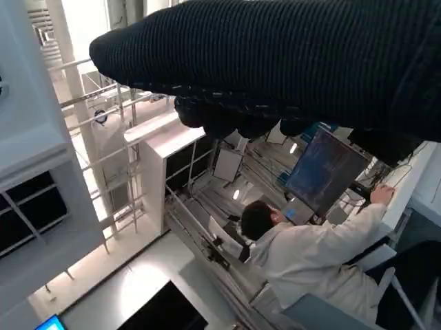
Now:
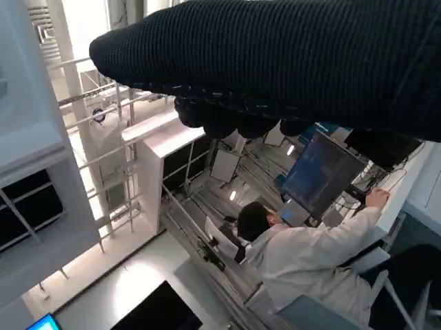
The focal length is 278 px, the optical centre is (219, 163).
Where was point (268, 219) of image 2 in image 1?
[272, 218]
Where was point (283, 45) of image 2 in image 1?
on the gripper
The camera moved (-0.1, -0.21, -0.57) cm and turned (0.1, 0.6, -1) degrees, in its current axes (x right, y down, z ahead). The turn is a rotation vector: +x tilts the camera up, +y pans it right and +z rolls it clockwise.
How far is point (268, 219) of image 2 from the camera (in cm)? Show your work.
In image 1: (272, 218)
Lens distortion: small
With the camera's turn undone = (272, 218) rotated by (-0.1, -0.6, 1) degrees = (268, 219)
Shift in x = 268 - 268 = 0 px, too small to triangulate
Estimated depth ~ 132.7 cm
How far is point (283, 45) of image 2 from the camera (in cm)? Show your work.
In image 1: it moves with the camera, so can't triangulate
Estimated depth ~ 6.1 cm
